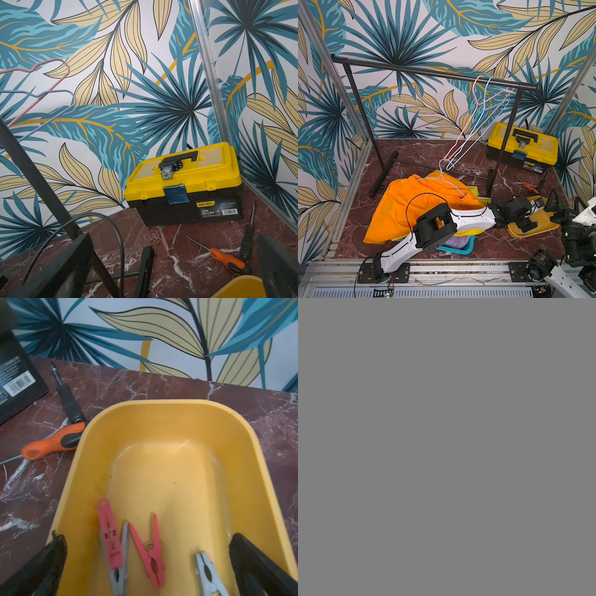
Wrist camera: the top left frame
Q1. How far across, left or right, is the toolbox at (x=183, y=185) from the jaws? Report lengths in centimetres. Use a full sentence.
A1. Measured left/right from the fingertips, the toolbox at (x=183, y=185) sits 2.7 cm right.

Q2. Looking at this photo, what's the depth of the toolbox at (x=183, y=185)? Report lengths in centimetres. Use a full sentence.
A2. Along the camera's viewing axis, the toolbox at (x=183, y=185) is 46.1 cm out.

